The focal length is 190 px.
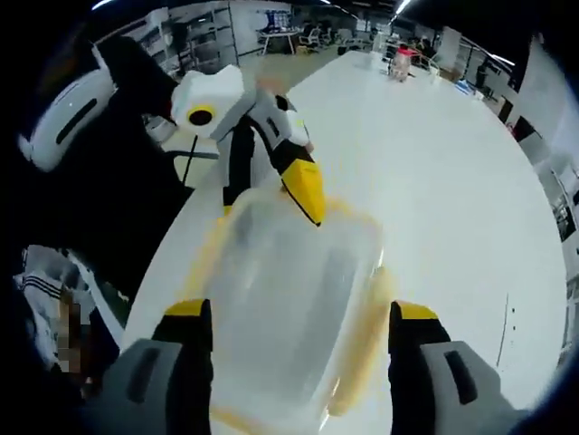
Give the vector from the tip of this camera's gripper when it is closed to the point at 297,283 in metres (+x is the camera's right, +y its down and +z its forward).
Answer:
(-0.015, 0.014, 0.078)

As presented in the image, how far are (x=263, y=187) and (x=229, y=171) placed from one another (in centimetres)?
8.4

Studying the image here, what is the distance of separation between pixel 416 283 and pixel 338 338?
0.115 metres

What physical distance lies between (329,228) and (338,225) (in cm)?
1.3

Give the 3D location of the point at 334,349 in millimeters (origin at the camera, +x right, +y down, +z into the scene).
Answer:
(36, 134, 165)

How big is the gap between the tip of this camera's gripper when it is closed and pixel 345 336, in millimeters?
88

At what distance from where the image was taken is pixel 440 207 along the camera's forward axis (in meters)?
0.248

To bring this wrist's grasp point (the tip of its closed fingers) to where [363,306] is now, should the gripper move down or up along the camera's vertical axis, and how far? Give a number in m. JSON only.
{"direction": "down", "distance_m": 0.039}

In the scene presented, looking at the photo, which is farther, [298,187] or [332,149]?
[332,149]

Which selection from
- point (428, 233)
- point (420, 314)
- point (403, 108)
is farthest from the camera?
point (403, 108)

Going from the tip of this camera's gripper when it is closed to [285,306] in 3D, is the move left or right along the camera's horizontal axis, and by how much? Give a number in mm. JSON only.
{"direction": "left", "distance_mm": 27}

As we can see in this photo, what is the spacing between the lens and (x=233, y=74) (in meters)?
0.128

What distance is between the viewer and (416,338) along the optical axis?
6.8cm

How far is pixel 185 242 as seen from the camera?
0.775 ft

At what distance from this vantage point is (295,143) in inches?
5.79

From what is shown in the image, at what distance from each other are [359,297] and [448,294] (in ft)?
0.424

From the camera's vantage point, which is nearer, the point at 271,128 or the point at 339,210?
the point at 271,128

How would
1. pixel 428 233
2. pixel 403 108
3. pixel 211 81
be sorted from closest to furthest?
pixel 211 81
pixel 428 233
pixel 403 108

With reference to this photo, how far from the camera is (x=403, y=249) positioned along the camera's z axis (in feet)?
0.716

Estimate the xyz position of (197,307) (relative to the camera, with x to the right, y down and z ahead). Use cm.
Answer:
(-5.6, 4.8, 8.6)

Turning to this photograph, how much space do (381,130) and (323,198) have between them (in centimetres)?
31.6

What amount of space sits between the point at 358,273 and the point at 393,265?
4.7cm

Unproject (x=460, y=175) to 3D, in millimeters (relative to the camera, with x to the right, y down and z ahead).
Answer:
(338, -96, 287)

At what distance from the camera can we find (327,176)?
0.285 m

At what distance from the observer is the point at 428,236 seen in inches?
8.86

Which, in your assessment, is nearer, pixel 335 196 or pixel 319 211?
pixel 319 211

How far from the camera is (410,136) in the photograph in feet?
1.138
